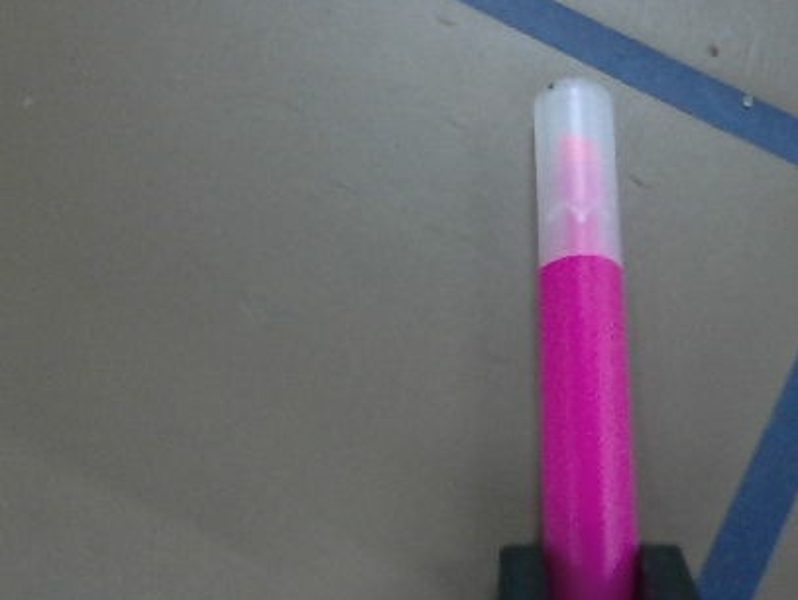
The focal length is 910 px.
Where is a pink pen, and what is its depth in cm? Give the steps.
Pixel: (586, 420)
Endpoints: (543, 416), (630, 412)
Apparent span = sqrt((630 - 543)**2 + (416 - 412)**2) = 87 px
Physical span ~ 1.5 cm
Distance = focal length * physical span / apparent span = 910 * 1.5 / 87 = 15.7 cm
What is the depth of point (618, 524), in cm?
15.0
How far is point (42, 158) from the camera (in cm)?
17.9
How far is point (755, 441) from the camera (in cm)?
16.7
